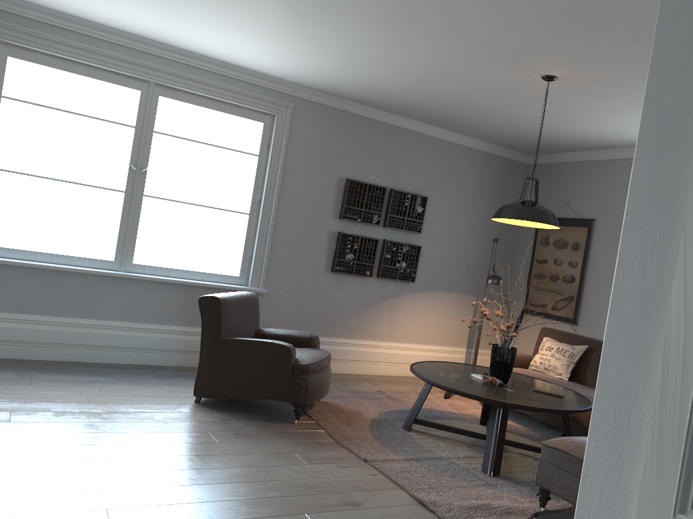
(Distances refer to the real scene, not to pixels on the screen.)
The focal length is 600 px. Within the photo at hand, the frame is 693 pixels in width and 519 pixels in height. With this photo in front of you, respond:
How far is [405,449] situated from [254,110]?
132 inches

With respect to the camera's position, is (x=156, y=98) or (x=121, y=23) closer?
(x=121, y=23)

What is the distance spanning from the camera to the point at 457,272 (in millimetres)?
6888

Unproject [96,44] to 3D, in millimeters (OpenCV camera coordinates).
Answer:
(-2029, -1712, 4870)

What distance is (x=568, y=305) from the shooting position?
6442mm

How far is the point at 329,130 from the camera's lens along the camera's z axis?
5944 mm

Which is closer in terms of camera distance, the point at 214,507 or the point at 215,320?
the point at 214,507

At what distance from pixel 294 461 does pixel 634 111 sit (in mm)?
3767

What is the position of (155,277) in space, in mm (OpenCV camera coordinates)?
(-1653, 189, 5189)

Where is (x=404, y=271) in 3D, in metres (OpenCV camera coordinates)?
(0.63, 0.17, 6.48)

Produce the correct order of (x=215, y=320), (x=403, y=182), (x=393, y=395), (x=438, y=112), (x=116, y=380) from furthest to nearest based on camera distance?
(x=403, y=182)
(x=438, y=112)
(x=393, y=395)
(x=116, y=380)
(x=215, y=320)

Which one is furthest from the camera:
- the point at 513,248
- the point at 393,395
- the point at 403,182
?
the point at 513,248

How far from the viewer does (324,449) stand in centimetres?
380

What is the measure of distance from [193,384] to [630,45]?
12.9 ft

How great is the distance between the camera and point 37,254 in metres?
4.83

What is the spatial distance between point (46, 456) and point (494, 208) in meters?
5.42

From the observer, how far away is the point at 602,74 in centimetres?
412

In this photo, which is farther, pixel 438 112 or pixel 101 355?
pixel 438 112

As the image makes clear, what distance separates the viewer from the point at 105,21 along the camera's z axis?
186 inches

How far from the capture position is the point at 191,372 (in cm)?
522

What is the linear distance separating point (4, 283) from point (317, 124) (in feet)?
10.1

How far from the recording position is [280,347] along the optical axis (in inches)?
165

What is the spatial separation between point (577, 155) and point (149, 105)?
4.48 meters
